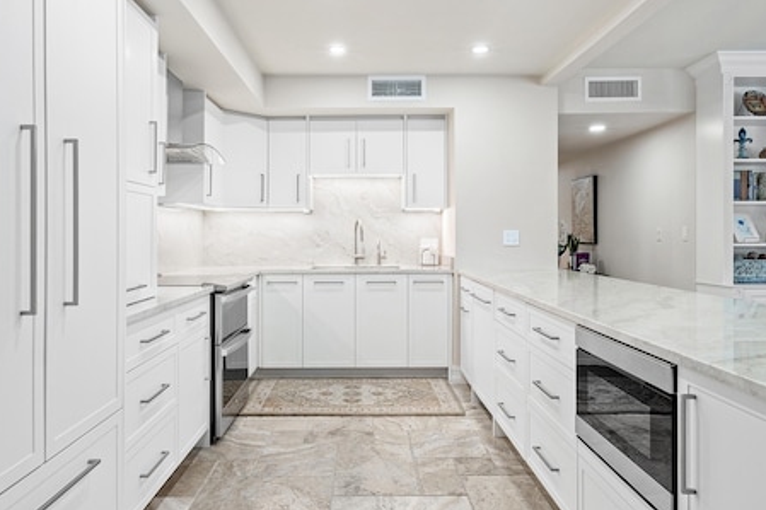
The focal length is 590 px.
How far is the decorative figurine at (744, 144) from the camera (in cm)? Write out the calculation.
Edge pixels: (744, 126), (744, 158)
Actual size ~ 25.2 cm
Apparent size = 158 - 126 = 32 px
Depth = focal length * actual size / apparent size = 590 * 25.2 / 32 = 464.6 cm
